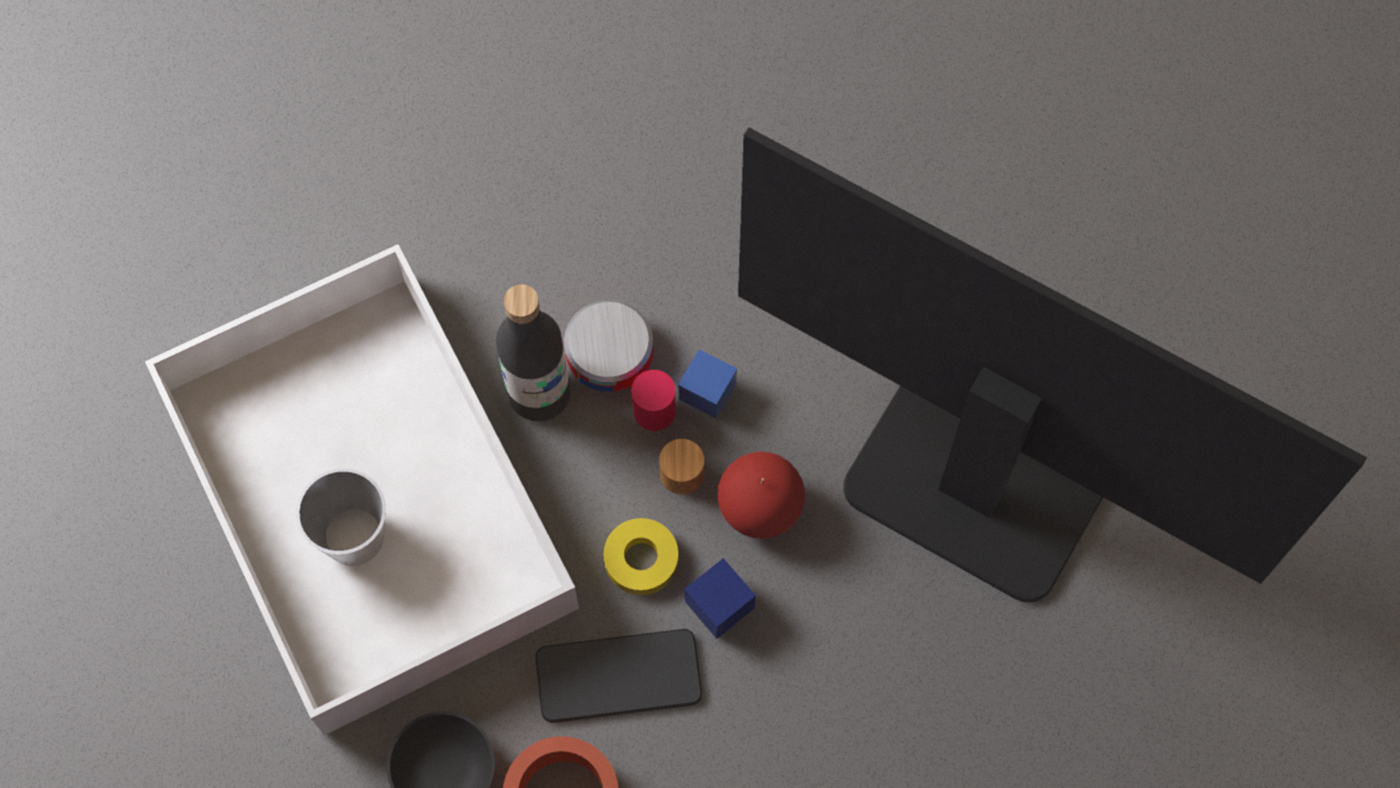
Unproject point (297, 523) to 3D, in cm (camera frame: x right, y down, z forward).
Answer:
(-36.5, 11.7, 205.6)

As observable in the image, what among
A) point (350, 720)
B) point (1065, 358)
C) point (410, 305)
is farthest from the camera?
point (410, 305)

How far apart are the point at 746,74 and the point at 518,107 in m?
0.234

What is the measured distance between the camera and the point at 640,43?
7.612ft

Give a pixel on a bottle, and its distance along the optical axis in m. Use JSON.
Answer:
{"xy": [532, 357], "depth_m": 2.036}

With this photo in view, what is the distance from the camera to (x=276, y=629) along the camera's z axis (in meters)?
2.032

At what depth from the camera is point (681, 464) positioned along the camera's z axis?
212.0 centimetres

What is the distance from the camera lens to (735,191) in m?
2.262

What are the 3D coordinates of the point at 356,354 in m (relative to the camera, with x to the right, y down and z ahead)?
(-0.333, -0.038, 2.200)

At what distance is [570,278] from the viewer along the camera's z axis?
7.317 ft

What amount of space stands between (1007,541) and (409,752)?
23.09 inches

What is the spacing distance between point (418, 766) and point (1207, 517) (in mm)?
737

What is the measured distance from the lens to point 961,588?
6.957ft

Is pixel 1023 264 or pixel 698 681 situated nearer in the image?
pixel 698 681

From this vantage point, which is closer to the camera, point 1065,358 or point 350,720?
point 1065,358

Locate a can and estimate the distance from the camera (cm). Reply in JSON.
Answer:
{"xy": [608, 345], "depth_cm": 216.8}

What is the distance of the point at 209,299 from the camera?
7.294 feet

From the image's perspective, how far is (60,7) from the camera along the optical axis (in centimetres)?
233.6

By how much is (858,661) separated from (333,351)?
0.588 meters
